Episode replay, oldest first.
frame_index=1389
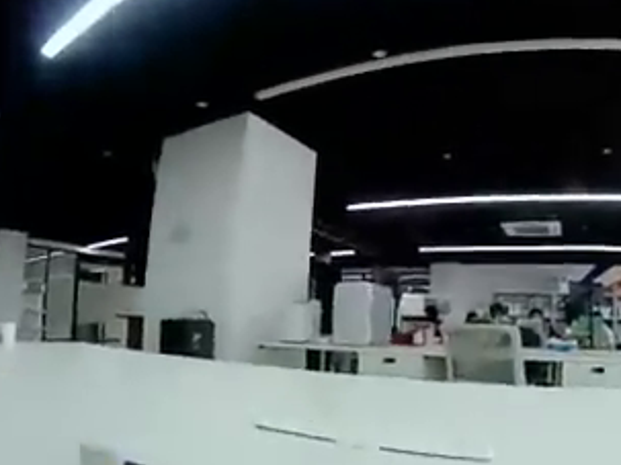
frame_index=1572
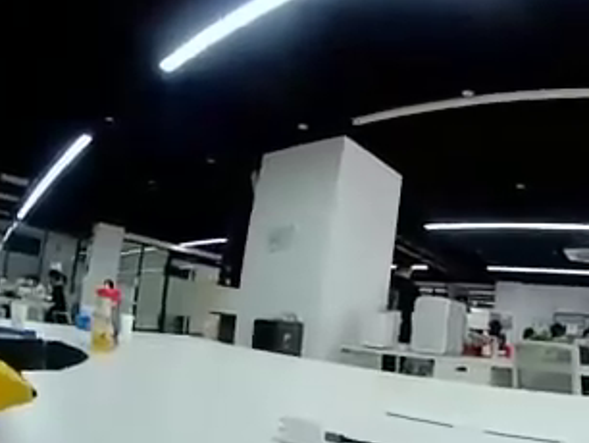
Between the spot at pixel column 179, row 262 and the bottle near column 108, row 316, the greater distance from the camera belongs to the spot at pixel column 179, row 262.
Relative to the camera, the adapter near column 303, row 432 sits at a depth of 0.41m.
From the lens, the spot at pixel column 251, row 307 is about 3.82m away.
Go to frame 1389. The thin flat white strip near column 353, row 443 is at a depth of 0.45m.
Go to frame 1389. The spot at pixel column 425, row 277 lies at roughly 5.52m from the camera.
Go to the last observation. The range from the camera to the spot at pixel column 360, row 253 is 3.75m.
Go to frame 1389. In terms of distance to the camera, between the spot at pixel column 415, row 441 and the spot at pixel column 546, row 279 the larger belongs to the spot at pixel column 546, row 279.
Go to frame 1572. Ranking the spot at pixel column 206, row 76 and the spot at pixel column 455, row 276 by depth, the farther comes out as the spot at pixel column 455, row 276.
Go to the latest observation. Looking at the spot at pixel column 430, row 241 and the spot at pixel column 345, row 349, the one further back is the spot at pixel column 430, row 241.
